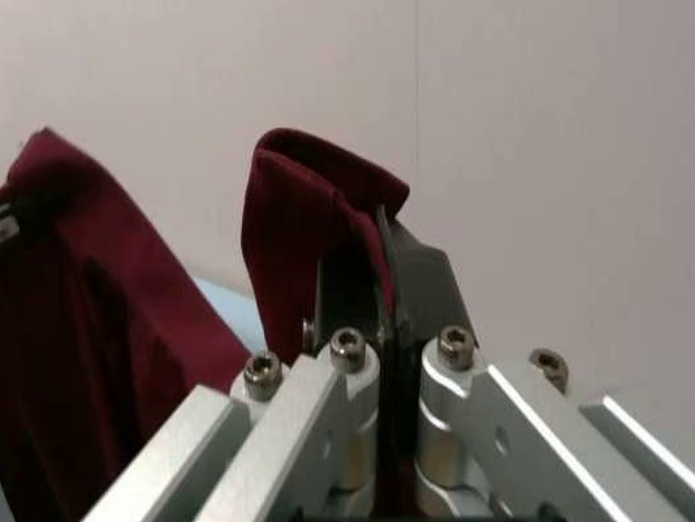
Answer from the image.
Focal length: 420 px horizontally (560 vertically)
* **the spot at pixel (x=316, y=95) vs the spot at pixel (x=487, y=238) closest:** The spot at pixel (x=487, y=238).
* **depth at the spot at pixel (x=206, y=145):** 1.095 m.
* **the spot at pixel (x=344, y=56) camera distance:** 0.819 m.
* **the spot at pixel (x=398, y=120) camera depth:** 0.792 m.
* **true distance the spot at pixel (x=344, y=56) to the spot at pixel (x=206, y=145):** 0.464 m.
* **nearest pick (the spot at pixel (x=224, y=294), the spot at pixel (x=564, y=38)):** The spot at pixel (x=564, y=38).
